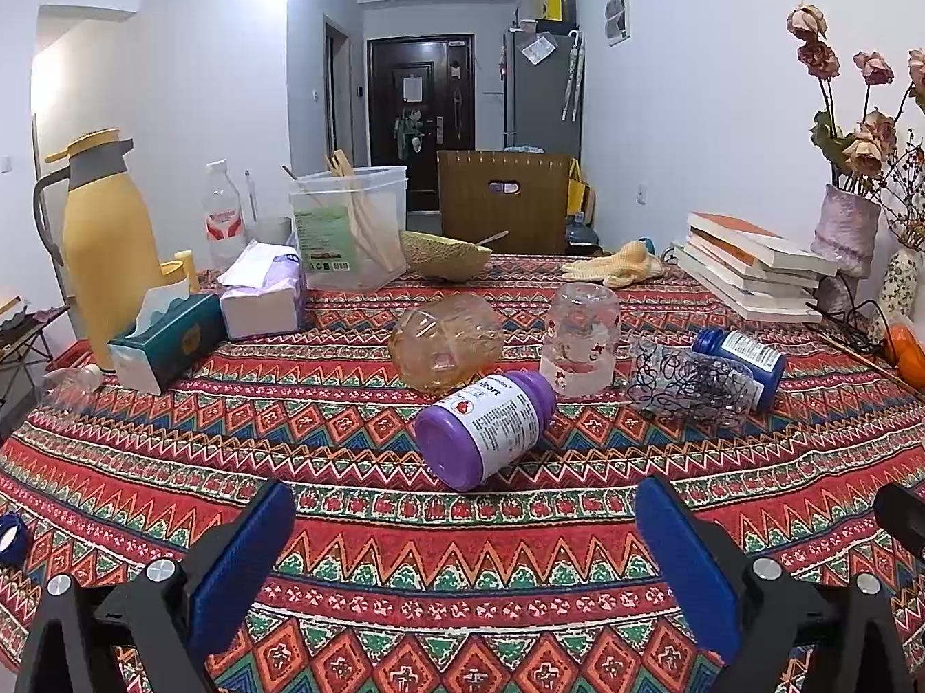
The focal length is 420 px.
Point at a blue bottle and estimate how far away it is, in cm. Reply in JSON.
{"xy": [762, 360], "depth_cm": 32.5}
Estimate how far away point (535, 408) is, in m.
0.290
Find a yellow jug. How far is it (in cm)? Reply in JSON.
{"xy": [113, 264], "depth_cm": 37.5}
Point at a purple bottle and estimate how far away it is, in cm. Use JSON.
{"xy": [480, 428], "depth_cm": 26.4}
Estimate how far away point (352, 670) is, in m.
0.173
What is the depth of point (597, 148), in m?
2.388
